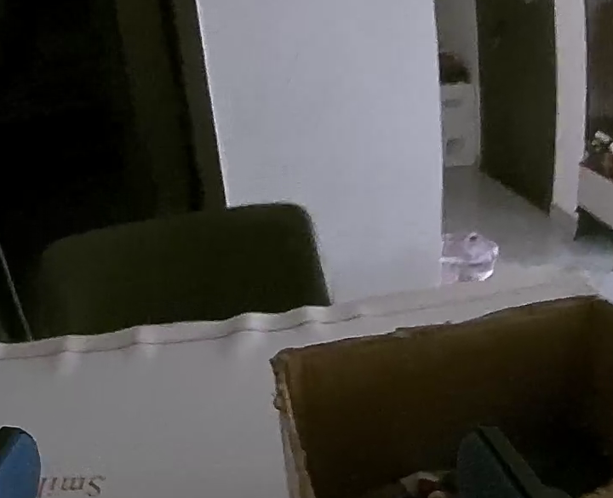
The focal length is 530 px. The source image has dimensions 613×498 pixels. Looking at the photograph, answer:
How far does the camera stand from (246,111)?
1276 mm

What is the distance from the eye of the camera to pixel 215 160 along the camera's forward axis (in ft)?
4.323

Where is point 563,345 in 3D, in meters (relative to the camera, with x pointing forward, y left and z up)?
(0.333, -0.182, -0.064)

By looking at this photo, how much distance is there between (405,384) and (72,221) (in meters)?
1.413

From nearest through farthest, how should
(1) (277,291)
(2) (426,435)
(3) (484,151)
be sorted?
(2) (426,435), (1) (277,291), (3) (484,151)

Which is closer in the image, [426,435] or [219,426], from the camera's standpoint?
[426,435]

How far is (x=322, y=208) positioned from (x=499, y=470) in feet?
4.376

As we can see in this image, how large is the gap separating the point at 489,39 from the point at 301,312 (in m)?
3.075

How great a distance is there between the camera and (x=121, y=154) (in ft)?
4.741

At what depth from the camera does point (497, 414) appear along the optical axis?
34.5cm

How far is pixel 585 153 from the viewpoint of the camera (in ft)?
7.542

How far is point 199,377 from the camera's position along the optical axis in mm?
526

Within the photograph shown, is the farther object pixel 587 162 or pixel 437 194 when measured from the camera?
pixel 587 162

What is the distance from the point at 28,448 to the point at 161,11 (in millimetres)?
1349

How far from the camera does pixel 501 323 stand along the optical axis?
12.40 inches

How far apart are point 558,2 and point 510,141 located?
1030 millimetres

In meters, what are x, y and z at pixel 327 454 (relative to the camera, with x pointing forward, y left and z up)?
(0.328, -0.016, -0.135)

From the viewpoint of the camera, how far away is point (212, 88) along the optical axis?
4.069ft

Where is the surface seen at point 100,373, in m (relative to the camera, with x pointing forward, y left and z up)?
(0.536, 0.226, -0.137)

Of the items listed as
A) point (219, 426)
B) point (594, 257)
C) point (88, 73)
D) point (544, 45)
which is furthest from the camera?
point (544, 45)

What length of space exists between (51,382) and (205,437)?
213mm

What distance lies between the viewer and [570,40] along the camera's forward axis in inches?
86.82
